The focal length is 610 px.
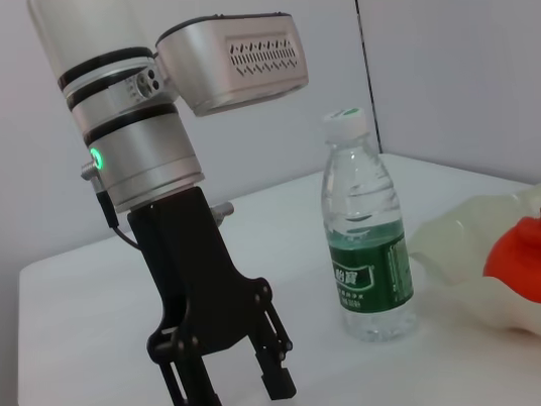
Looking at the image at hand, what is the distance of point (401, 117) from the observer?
985mm

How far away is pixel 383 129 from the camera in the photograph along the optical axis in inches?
41.26

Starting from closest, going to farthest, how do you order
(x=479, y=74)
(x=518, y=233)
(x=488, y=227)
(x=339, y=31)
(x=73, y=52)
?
1. (x=73, y=52)
2. (x=518, y=233)
3. (x=488, y=227)
4. (x=479, y=74)
5. (x=339, y=31)

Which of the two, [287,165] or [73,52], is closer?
[73,52]

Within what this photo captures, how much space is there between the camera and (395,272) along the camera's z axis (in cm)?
45.0

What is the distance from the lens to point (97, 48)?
0.337 meters

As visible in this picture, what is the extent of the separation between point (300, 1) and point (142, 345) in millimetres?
620

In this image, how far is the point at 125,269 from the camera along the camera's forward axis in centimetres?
76.4

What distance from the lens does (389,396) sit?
0.401 metres

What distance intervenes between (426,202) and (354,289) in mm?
340

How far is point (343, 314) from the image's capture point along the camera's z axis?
48.7cm

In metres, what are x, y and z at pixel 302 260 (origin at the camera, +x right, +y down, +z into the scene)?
(0.035, 0.063, 0.669)

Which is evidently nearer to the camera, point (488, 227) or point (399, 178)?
point (488, 227)

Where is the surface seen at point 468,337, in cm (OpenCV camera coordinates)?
(14.6, 9.9, 44.7)

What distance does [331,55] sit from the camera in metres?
0.999

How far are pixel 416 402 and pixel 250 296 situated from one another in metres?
0.127

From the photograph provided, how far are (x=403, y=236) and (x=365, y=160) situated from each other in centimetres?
6.6

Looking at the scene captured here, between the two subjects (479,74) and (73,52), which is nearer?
(73,52)

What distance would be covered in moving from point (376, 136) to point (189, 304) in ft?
2.541

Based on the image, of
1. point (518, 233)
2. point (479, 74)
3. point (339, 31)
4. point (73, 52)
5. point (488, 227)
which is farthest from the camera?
point (339, 31)

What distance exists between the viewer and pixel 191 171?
0.357 metres

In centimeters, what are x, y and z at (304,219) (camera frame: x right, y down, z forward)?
(4.5, 2.2, 80.6)

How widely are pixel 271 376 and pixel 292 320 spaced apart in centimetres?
13.0
